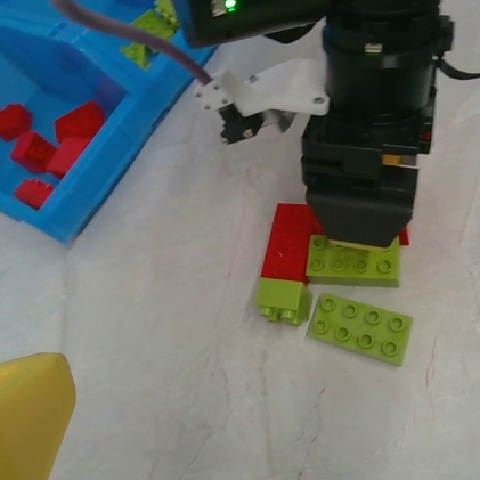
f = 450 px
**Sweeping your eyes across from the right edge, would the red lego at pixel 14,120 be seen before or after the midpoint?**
after

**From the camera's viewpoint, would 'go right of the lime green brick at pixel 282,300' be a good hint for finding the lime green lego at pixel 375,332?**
yes

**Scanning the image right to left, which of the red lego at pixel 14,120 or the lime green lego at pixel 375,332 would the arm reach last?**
the red lego

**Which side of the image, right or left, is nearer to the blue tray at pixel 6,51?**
left

